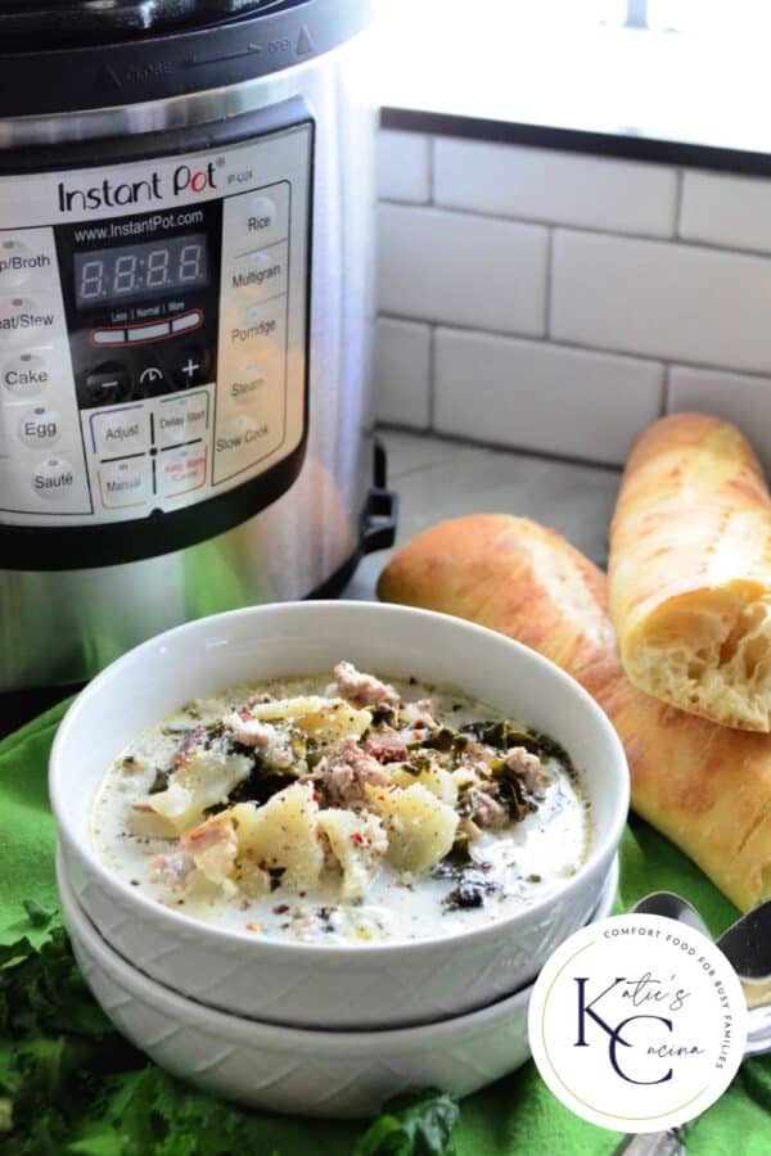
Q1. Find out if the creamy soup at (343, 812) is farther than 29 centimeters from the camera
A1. Yes.

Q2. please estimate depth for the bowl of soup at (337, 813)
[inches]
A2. 28.1 inches or so.

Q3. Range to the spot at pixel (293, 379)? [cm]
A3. Maybe 85.1 centimeters.

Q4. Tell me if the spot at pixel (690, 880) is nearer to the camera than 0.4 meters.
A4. No.

